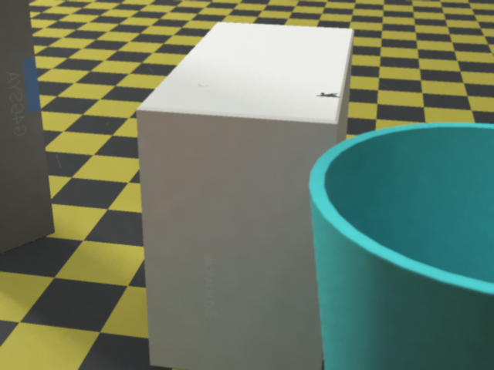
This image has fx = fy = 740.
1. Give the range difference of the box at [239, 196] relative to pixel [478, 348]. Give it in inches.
3.6 inches
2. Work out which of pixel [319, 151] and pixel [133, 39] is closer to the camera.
Pixel [319, 151]
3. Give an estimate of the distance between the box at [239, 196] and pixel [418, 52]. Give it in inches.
17.4 inches
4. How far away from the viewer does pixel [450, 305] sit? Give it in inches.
4.7 inches
